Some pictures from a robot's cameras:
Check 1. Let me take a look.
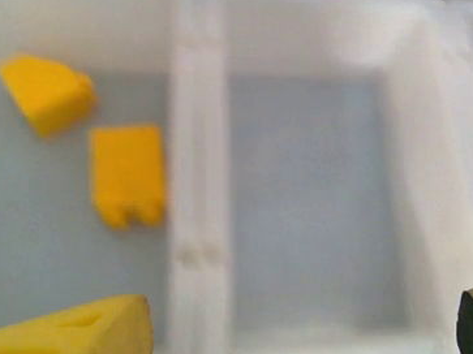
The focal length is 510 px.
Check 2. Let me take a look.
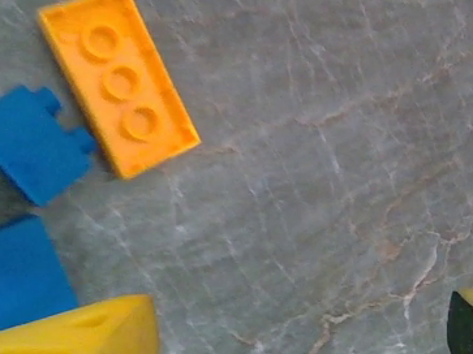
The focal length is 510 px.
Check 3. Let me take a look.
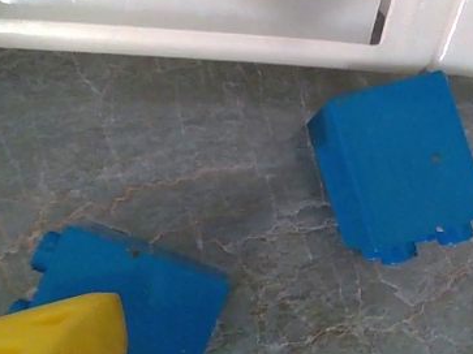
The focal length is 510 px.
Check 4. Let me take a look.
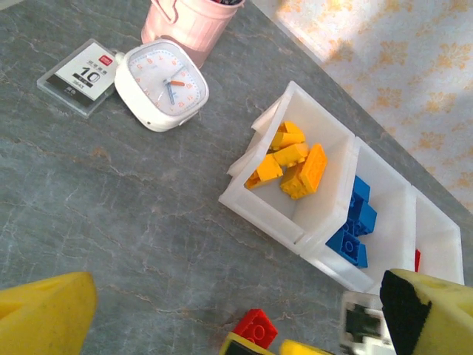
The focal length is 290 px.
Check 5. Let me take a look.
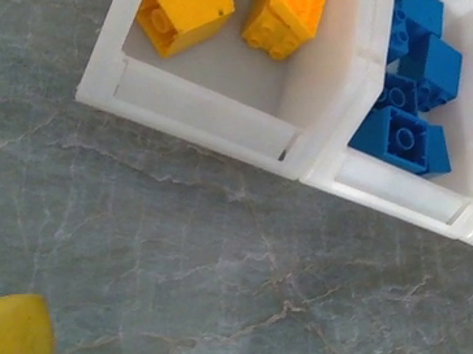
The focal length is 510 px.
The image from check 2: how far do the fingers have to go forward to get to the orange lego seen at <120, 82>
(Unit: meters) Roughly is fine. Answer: 0.10 meters.
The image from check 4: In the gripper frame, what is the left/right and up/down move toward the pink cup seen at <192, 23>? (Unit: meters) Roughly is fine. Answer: Left by 0.05 meters and up by 0.09 meters.
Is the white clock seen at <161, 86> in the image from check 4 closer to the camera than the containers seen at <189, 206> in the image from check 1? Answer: No.
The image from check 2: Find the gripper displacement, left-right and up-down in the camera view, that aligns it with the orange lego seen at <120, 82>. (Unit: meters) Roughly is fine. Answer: Left by 0.06 meters and up by 0.01 meters.
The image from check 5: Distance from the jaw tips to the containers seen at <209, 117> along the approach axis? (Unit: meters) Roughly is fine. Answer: 0.16 meters.
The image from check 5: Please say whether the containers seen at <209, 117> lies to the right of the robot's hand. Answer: No.
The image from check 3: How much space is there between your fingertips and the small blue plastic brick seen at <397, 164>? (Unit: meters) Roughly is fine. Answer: 0.05 meters.
